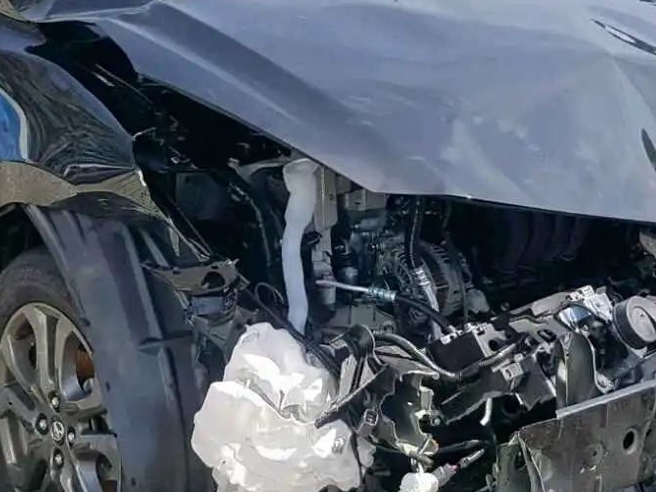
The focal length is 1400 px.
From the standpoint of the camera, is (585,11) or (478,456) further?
(585,11)

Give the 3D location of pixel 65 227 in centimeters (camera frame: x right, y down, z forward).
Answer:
(-55, -4, 292)

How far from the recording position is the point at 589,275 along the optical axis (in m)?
3.10

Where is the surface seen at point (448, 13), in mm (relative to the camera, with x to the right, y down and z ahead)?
(270, -521, 3134)

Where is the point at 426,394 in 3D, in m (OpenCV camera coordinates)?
(0.18, 0.27, 2.53)

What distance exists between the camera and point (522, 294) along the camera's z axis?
304 cm

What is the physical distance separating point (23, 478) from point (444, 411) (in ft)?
3.75

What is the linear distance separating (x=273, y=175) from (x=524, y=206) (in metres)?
0.57

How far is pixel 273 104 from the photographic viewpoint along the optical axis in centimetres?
267

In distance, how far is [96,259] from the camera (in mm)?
2855

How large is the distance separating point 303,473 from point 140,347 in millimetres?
451

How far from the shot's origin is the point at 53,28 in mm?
3058

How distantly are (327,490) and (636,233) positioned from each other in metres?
0.88

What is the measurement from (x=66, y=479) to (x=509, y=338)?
3.58ft

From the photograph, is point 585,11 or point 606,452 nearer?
point 606,452

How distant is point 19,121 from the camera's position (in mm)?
3016

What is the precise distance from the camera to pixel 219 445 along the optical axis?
2555mm

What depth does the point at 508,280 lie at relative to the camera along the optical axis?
306 cm

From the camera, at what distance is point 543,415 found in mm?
2663

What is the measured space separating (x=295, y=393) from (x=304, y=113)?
53cm
